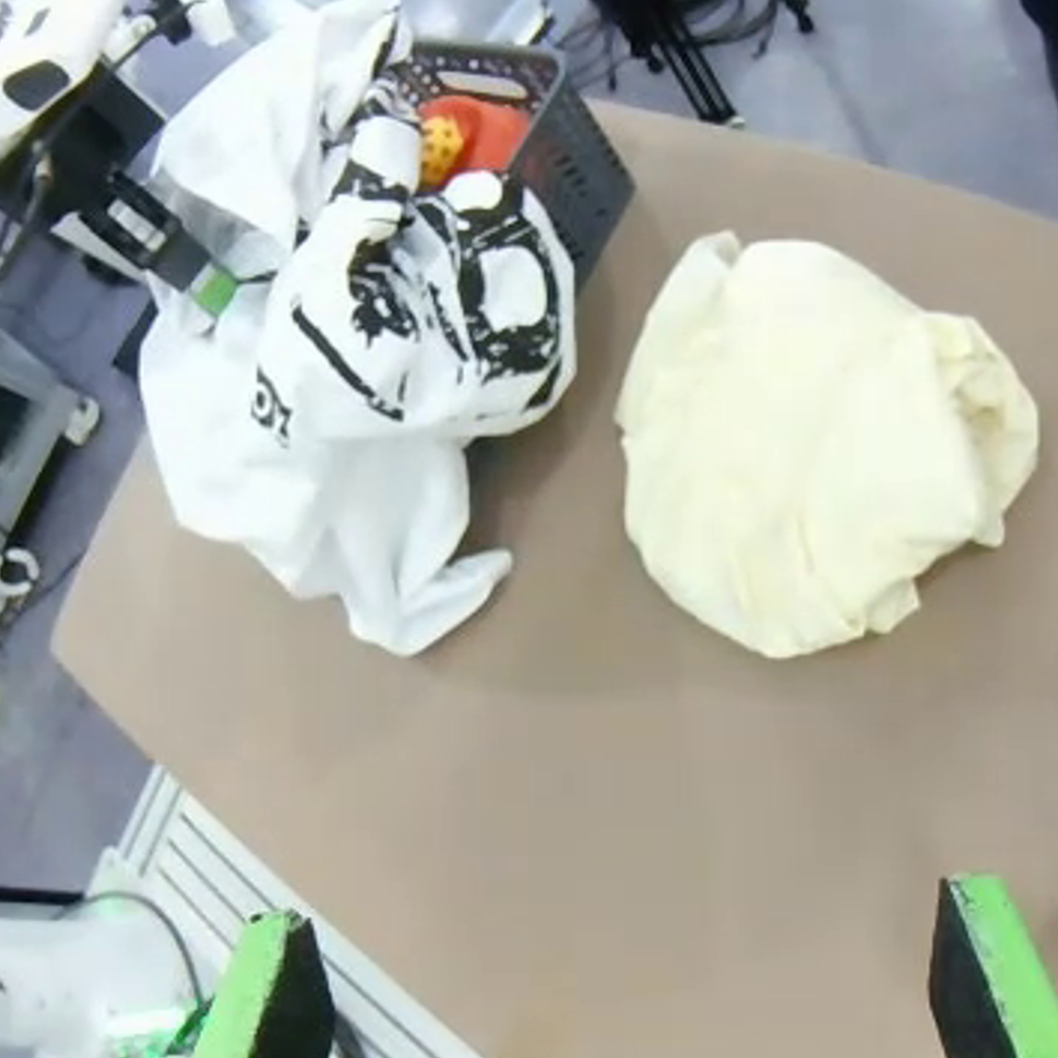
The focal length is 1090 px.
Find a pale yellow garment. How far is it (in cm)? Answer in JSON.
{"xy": [829, 434], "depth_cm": 54.1}
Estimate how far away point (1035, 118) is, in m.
1.533
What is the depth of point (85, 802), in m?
2.011
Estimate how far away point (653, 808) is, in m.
0.604
